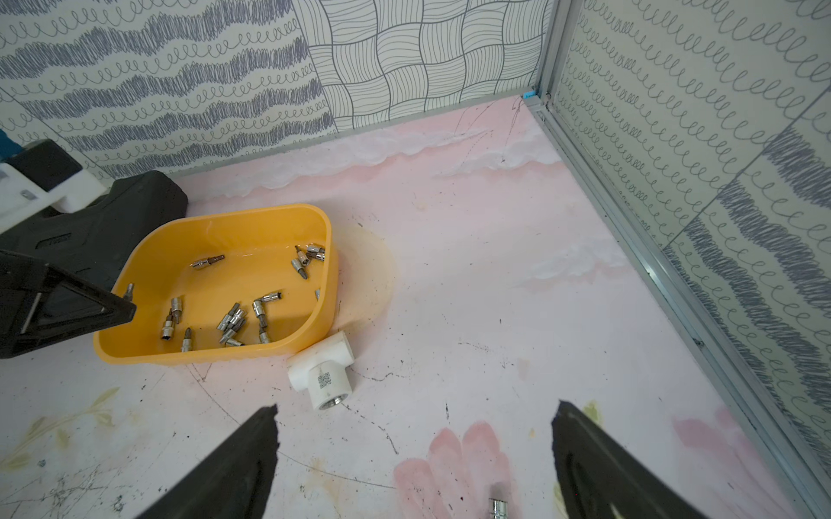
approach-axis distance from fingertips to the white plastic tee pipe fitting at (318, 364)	0.14m
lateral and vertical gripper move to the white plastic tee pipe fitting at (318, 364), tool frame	left 0.09m, then down 0.13m
